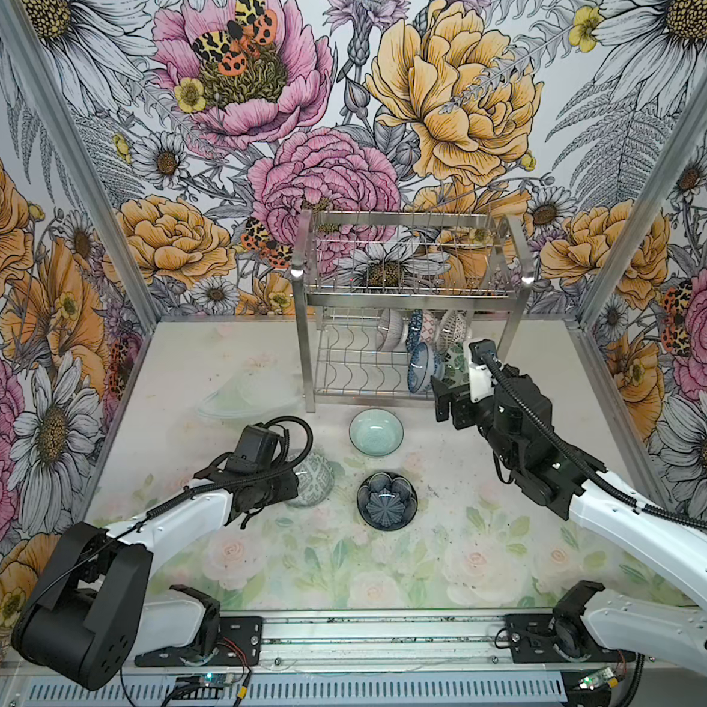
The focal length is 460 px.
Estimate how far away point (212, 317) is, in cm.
127.0
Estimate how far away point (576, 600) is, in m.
0.674
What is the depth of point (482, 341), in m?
0.668
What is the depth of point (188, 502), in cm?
56.5
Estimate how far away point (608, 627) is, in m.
0.609
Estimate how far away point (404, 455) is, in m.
0.970
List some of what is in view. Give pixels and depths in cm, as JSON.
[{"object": "dark navy flower bowl", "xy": [387, 500], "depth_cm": 89.8}, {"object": "mint green lined bowl", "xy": [376, 432], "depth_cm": 99.6}, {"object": "blue floral pattern bowl", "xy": [418, 360], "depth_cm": 106.9}, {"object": "blue geometric pattern bowl", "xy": [414, 327], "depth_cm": 115.5}]
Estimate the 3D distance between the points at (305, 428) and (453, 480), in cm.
35.6
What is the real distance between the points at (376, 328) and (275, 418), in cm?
42.8
